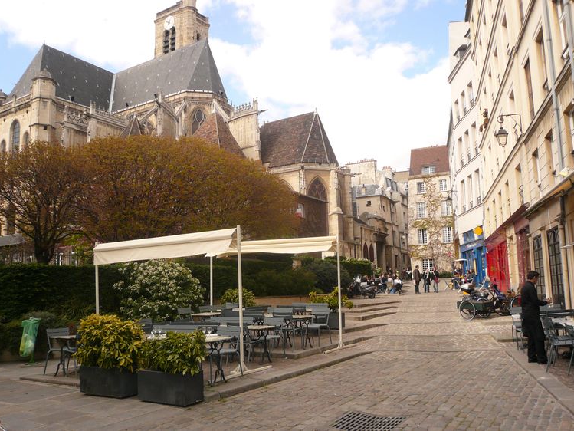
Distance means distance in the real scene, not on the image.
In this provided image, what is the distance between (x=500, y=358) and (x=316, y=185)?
1358 inches

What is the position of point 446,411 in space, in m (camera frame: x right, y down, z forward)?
(1.71, 2.10, 5.23)

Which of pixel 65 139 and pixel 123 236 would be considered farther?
pixel 65 139

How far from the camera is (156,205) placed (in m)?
19.2

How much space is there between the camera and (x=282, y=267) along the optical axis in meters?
21.8

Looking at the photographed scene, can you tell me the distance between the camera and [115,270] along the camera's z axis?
1348cm

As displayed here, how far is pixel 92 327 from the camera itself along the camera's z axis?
6605 mm

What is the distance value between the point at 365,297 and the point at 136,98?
136 ft

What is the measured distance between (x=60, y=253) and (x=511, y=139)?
21160mm

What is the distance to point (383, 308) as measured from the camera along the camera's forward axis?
19.1 meters

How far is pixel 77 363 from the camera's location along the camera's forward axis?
24.8ft

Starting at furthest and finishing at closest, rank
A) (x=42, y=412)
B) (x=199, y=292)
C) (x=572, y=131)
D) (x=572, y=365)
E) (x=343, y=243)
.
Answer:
(x=343, y=243) > (x=199, y=292) > (x=572, y=131) > (x=572, y=365) > (x=42, y=412)

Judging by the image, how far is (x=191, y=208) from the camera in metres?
20.0

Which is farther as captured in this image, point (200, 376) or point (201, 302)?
point (201, 302)

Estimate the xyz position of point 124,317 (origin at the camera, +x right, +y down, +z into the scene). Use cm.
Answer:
(-432, 272, 1305)

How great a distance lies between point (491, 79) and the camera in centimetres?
1926

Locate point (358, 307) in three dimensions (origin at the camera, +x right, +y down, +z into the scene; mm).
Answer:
(2654, 3439, 18208)

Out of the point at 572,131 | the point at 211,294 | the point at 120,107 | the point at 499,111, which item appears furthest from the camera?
the point at 120,107

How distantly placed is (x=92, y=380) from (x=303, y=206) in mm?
31513

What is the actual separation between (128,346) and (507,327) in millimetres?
9723

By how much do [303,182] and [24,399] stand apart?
35.6m

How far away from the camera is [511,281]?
18.0m

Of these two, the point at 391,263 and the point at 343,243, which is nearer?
the point at 343,243
